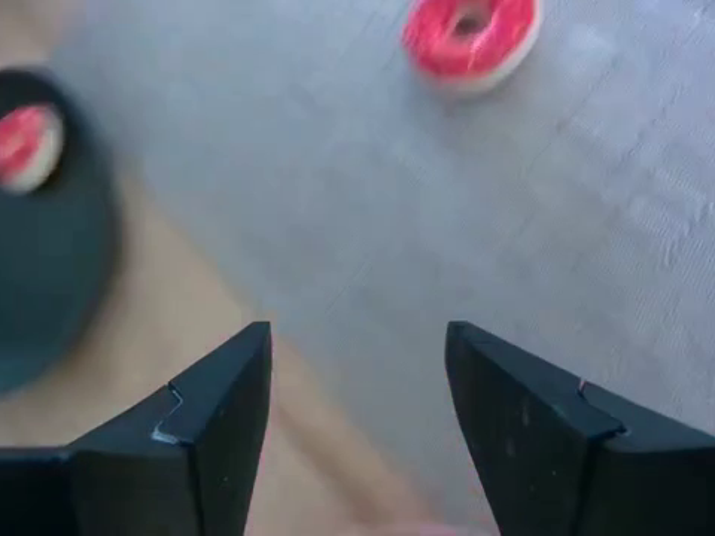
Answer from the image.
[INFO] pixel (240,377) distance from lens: 77 mm
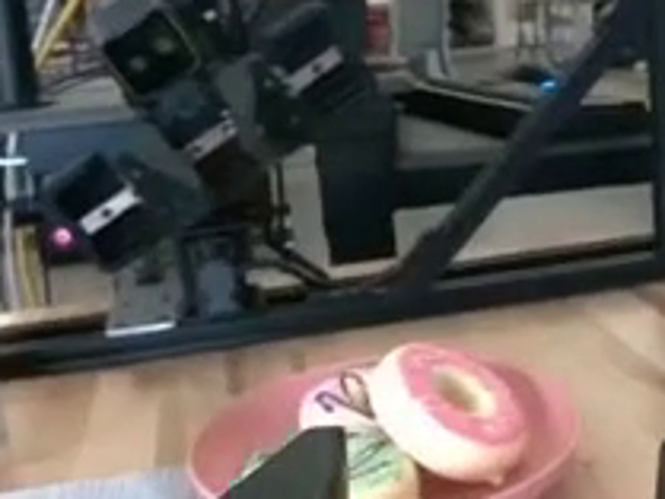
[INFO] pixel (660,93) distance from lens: 828 mm
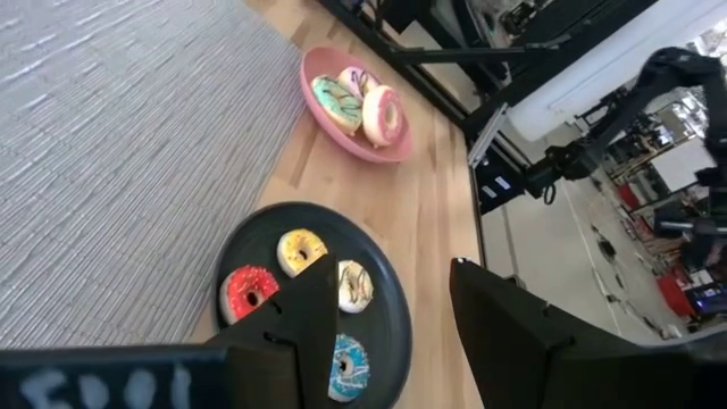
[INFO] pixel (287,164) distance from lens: 386 mm
